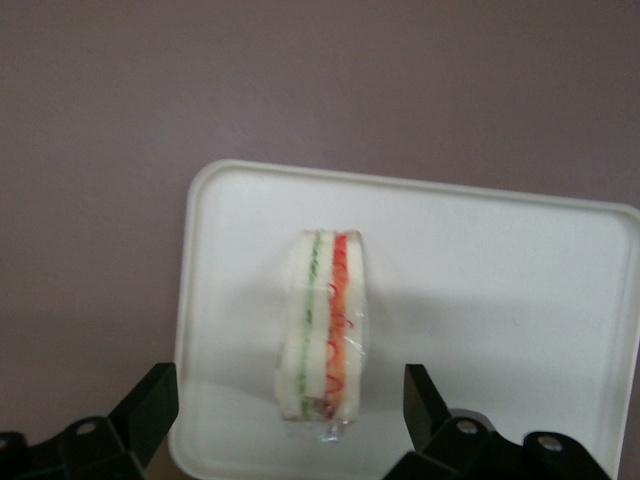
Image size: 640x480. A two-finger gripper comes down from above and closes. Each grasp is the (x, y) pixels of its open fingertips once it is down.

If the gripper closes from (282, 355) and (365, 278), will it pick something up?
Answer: No

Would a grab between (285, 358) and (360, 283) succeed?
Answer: No

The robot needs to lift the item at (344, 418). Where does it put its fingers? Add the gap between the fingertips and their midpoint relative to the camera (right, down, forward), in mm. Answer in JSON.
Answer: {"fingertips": [[269, 317], [376, 325]], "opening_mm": 72, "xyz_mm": [0, 52, 263]}

